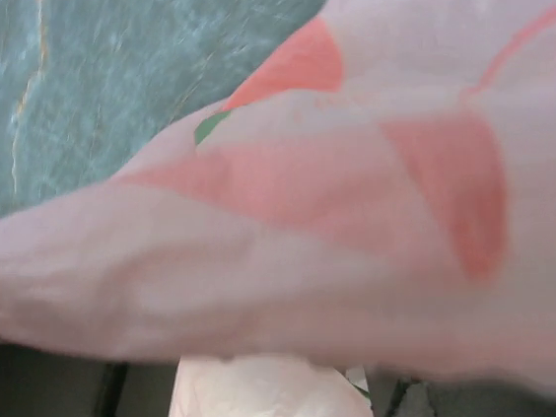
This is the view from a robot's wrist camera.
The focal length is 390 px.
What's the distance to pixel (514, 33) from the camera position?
About 171 mm.
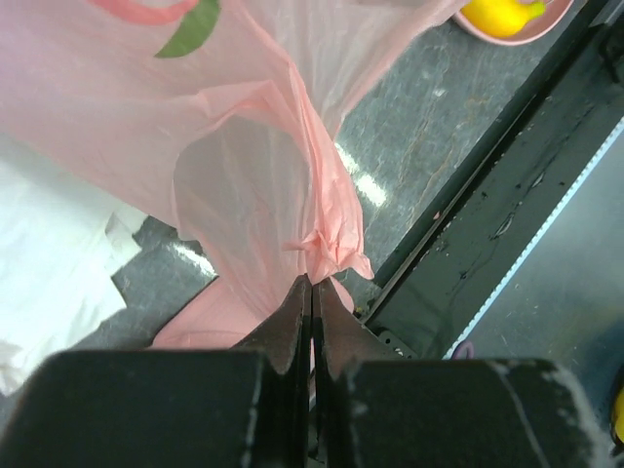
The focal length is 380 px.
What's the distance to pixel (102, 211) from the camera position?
About 274 mm.
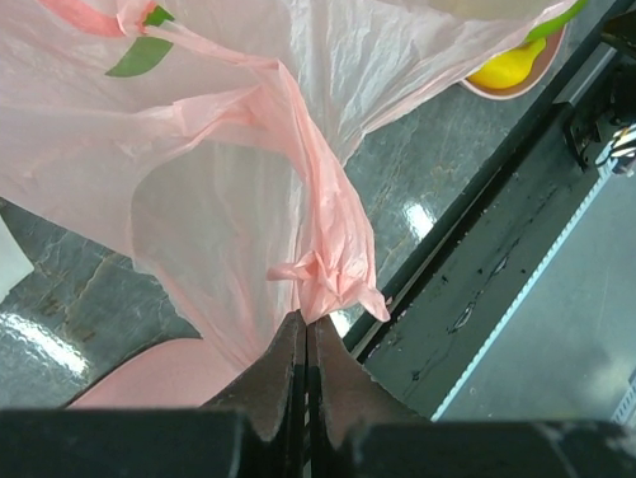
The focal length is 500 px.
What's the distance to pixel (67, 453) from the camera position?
About 31 mm.
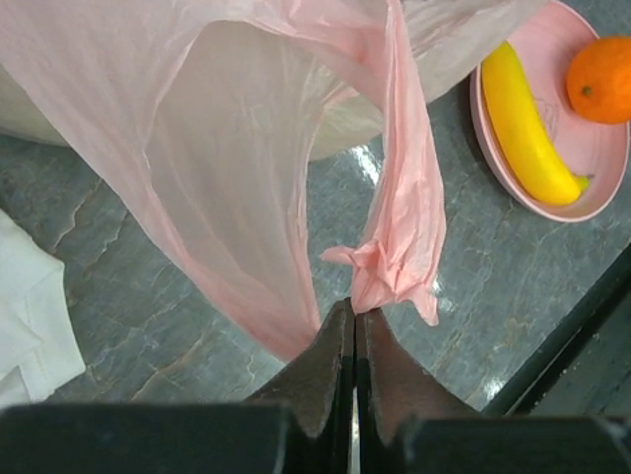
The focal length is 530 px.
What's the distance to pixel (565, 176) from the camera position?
About 425 mm.
